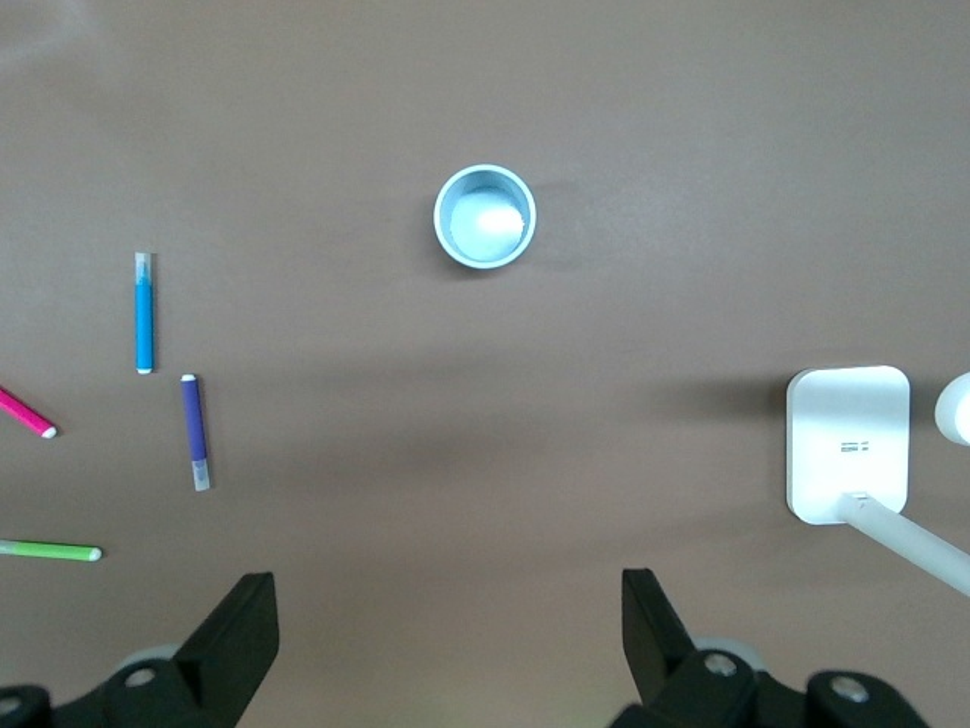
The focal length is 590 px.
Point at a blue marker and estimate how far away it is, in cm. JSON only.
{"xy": [190, 385], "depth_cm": 64.2}
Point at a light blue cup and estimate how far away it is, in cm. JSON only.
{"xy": [482, 205], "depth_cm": 60.6}
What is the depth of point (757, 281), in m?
0.61
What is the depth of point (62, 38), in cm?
60.6
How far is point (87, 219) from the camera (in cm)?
63.2
